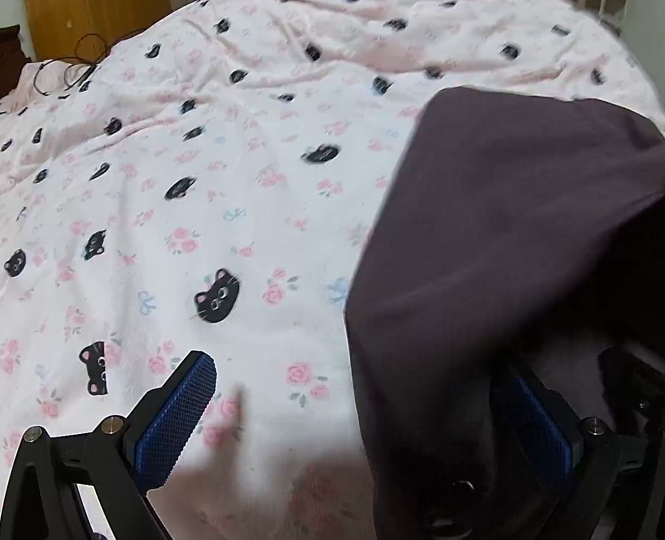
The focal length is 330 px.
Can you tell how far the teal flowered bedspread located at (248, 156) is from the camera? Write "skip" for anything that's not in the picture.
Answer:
skip
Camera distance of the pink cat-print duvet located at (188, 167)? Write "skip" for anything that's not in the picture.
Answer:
about 27.4 centimeters
